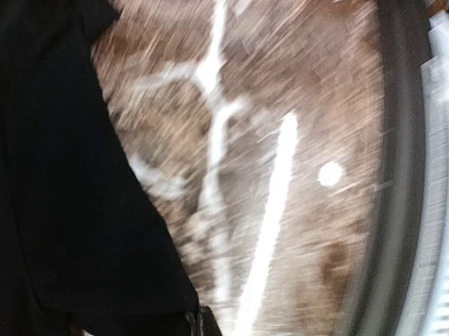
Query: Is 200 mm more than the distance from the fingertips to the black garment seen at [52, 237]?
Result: yes
